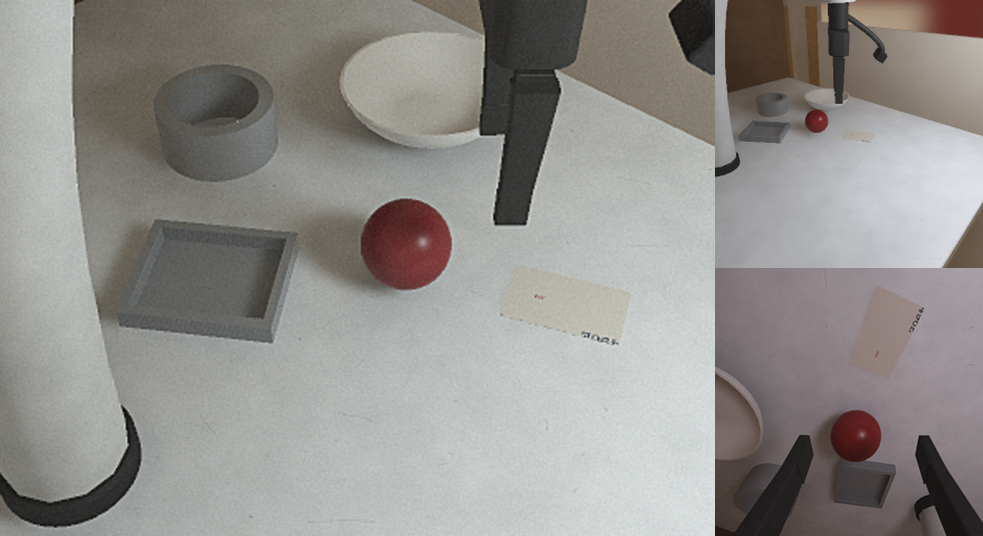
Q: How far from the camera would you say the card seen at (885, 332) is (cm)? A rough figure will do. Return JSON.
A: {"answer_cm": 19}
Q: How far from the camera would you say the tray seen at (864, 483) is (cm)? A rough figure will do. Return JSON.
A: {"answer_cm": 33}
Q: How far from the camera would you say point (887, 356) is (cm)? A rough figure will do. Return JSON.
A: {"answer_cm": 21}
